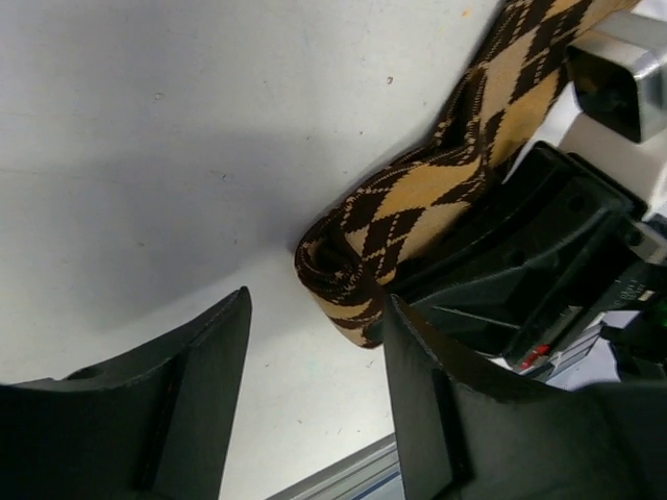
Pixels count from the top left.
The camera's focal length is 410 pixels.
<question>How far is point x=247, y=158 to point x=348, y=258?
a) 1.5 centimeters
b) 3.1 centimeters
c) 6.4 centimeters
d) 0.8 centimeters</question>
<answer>c</answer>
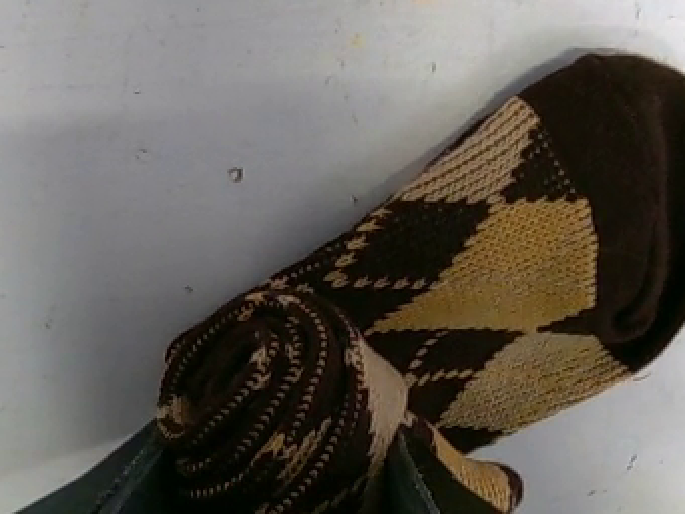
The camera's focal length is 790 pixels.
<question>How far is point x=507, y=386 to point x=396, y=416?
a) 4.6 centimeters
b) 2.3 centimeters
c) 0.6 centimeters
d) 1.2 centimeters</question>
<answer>a</answer>
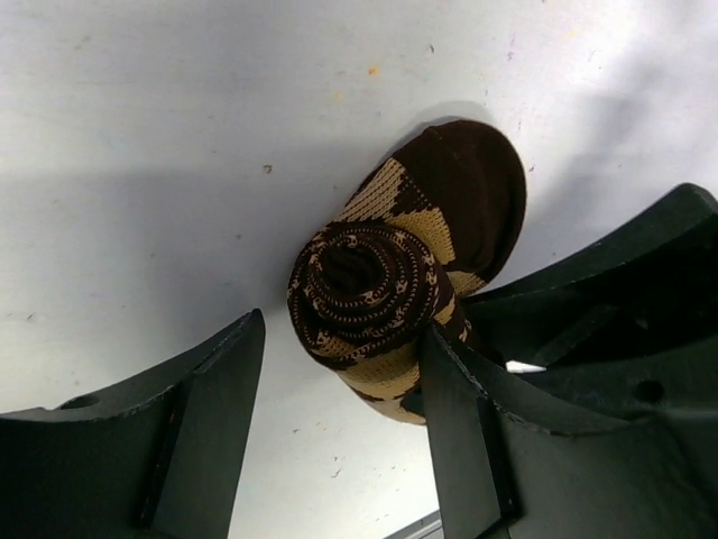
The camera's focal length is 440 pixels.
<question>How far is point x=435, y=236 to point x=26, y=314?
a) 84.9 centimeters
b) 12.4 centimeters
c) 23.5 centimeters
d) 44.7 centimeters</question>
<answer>b</answer>
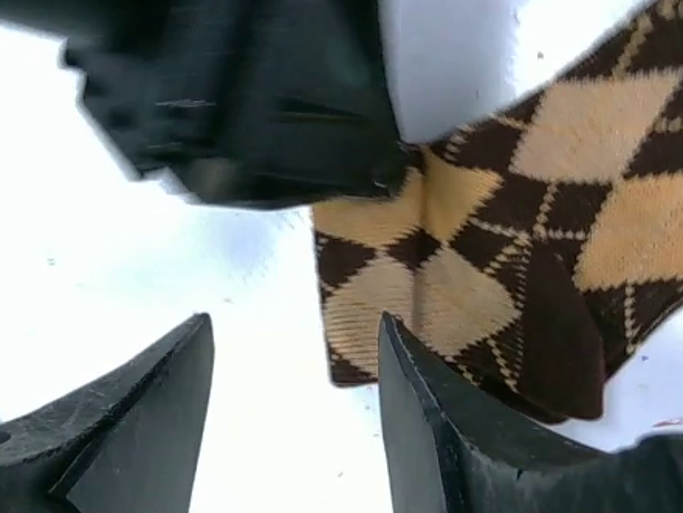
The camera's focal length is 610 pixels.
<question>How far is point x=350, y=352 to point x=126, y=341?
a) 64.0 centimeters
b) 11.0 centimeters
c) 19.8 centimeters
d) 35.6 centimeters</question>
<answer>b</answer>
